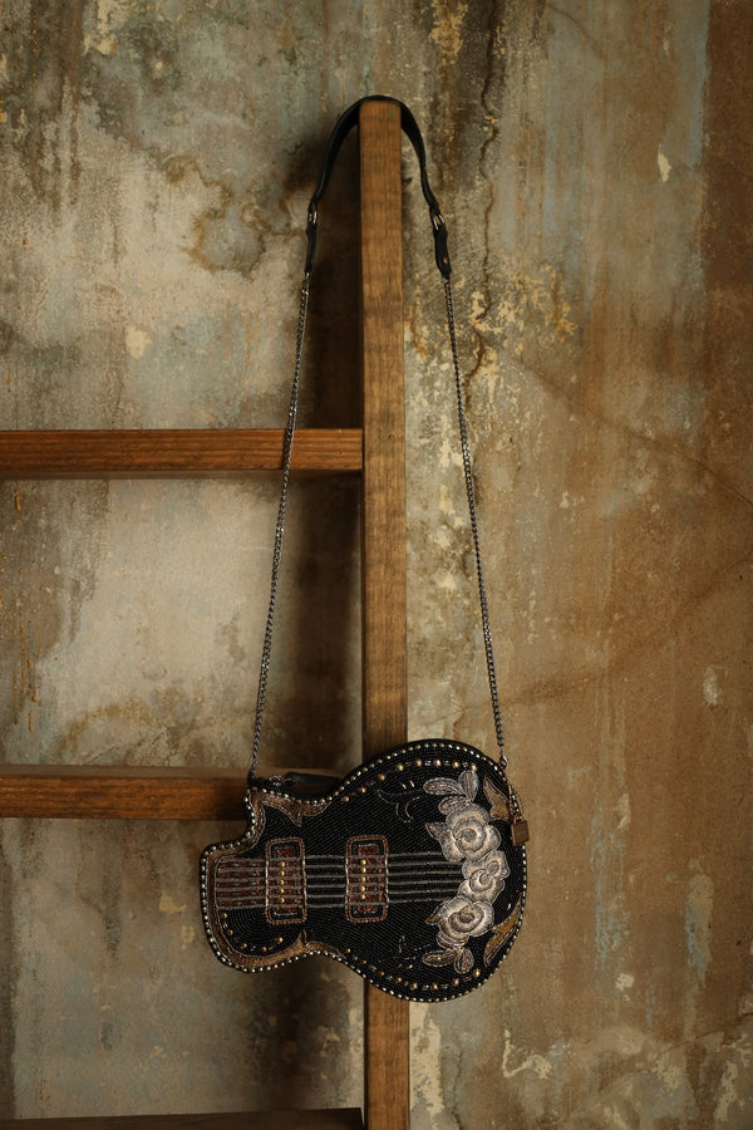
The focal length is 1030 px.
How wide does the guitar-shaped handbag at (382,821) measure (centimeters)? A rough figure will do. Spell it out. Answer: twenty-one centimetres
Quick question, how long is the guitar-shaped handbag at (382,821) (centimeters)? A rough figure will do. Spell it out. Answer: sixty-seven centimetres
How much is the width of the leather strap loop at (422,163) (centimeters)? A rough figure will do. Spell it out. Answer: twelve centimetres
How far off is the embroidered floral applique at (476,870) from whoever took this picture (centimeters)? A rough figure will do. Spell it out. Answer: seventy-nine centimetres
